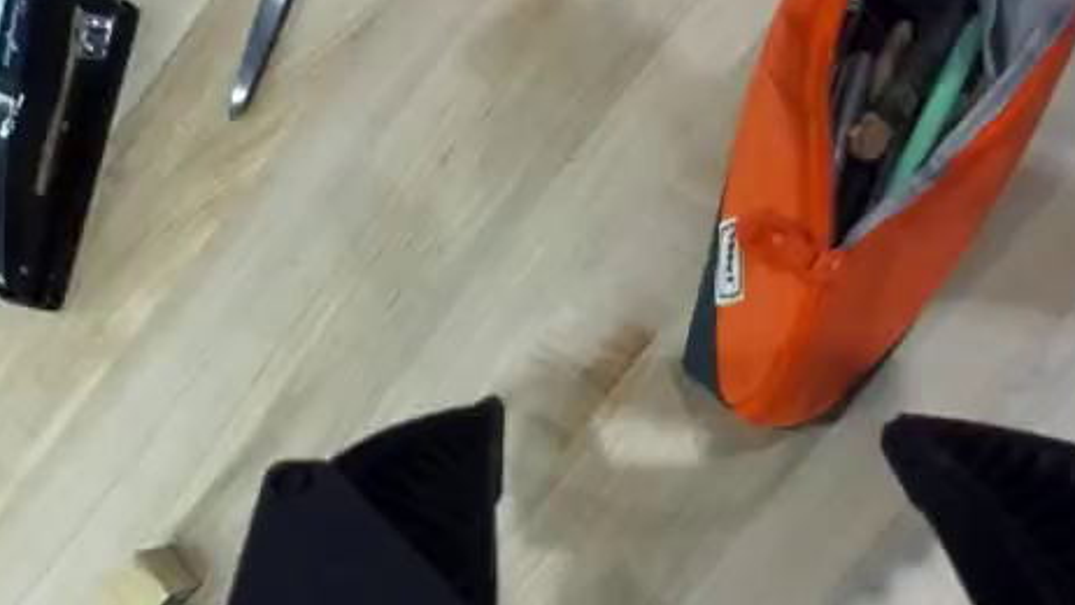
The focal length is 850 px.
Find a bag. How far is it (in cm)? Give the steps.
Pixel: (808, 301)
Edge pixels: (744, 102), (984, 216)
Span in the image = √((984 - 744)² + (216 - 102)²) = 266 px
Physical span ≈ 10.9 cm
Depth = focal length · physical span / span in the image = 850 · 10.9 / 266 = 34.8 cm
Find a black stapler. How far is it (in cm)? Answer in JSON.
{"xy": [63, 38], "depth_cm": 46.3}
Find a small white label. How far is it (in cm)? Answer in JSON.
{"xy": [731, 259], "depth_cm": 36.7}
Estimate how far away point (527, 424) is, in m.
0.430
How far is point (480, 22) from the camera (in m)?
0.454
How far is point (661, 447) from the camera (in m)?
0.415
